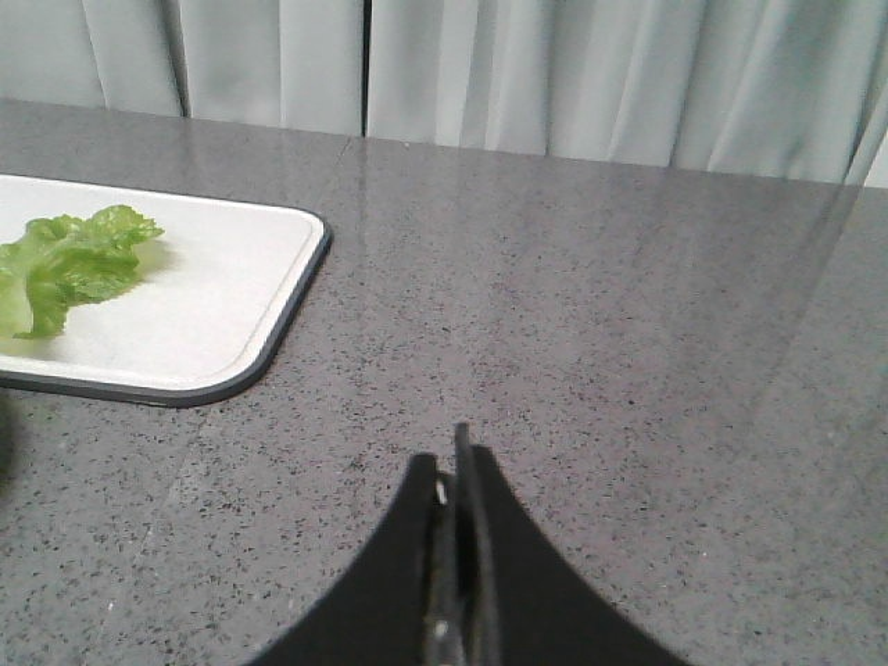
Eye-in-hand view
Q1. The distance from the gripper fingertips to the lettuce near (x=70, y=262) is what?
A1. 40.8 cm

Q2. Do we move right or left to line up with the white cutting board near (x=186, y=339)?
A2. left

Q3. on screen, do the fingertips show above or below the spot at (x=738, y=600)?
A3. above

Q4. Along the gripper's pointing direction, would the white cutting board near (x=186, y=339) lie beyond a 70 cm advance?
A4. no

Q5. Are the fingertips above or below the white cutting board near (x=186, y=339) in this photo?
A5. below

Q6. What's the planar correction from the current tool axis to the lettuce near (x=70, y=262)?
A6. 24.1 cm to the left, then 5.1 cm down

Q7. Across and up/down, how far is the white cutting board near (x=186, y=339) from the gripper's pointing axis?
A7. 15.7 cm to the left, then 8.6 cm down

